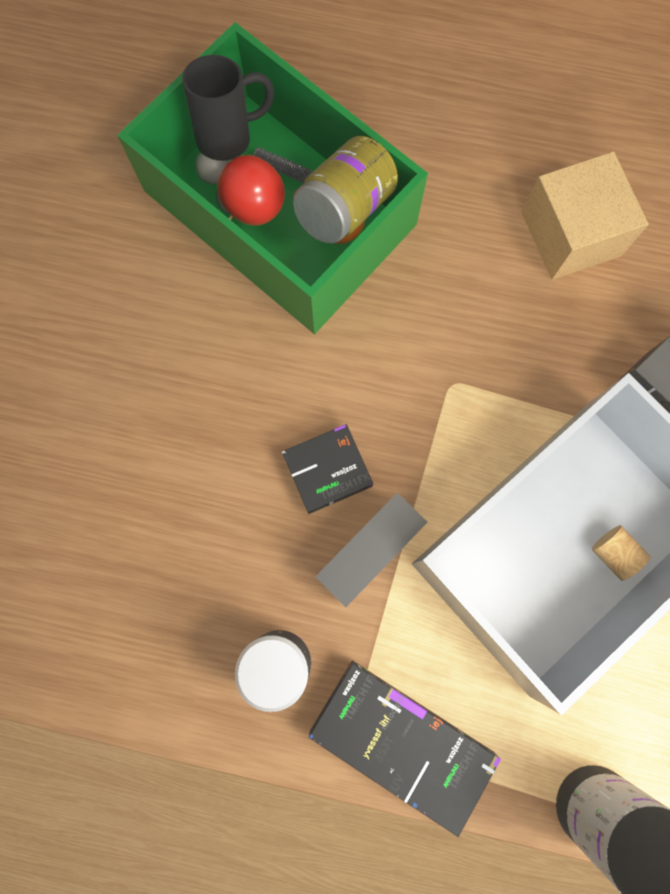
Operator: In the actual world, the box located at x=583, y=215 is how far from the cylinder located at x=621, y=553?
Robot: 39.5 cm
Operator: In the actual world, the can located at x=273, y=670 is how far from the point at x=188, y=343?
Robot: 41.8 cm
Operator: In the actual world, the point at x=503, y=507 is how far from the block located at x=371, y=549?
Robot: 18.3 cm
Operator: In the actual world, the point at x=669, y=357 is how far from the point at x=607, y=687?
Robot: 38.4 cm
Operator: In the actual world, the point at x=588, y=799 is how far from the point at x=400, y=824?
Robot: 103.2 cm
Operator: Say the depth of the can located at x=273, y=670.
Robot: 72.8 cm
